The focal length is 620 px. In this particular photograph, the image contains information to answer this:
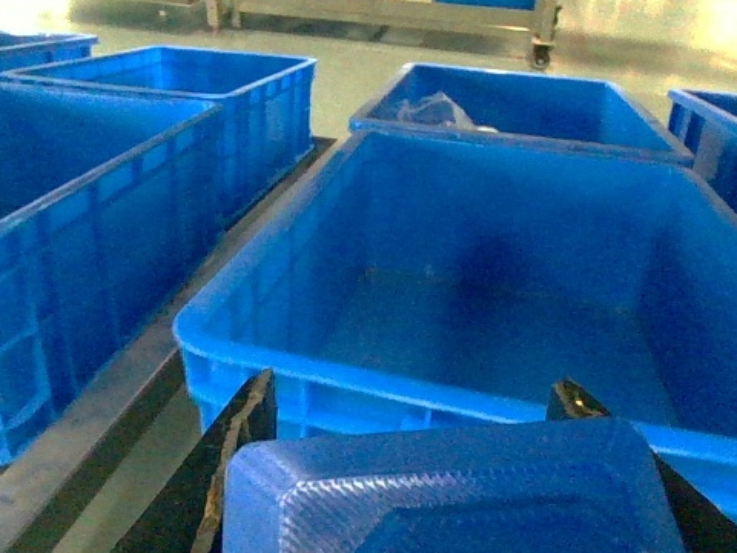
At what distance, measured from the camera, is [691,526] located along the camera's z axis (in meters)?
0.067

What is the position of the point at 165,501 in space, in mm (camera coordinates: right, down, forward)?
(-23, 26, 70)

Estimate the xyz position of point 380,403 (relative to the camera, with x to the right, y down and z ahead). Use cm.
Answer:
(0.4, 5.1, 25.2)

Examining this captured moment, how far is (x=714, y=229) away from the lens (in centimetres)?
47.1

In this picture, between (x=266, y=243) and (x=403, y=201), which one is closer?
(x=266, y=243)

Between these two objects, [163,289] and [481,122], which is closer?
[163,289]

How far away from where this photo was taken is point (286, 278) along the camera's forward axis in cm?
39.8

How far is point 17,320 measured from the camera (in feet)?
1.245

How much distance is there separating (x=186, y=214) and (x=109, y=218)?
0.155m

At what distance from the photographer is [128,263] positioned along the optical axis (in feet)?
1.669

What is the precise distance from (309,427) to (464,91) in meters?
0.871

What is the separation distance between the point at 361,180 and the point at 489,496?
55.3 cm

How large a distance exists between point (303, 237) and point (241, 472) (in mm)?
365

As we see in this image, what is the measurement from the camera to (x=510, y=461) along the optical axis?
0.063 metres

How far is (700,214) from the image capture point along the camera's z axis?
49.9 centimetres

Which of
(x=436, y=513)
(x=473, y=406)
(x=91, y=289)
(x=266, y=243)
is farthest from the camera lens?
(x=91, y=289)

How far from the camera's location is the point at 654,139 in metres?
0.691

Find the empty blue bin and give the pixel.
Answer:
(499, 300)
